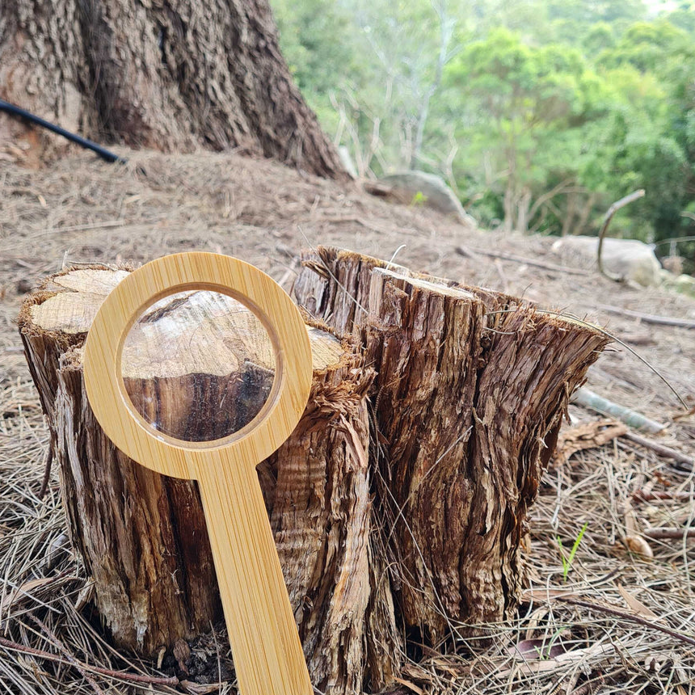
> Let me know the depth of the thin stick seen at x=87, y=667. Report lengths in m. A rough figure will do.
Approximately 0.30 meters.
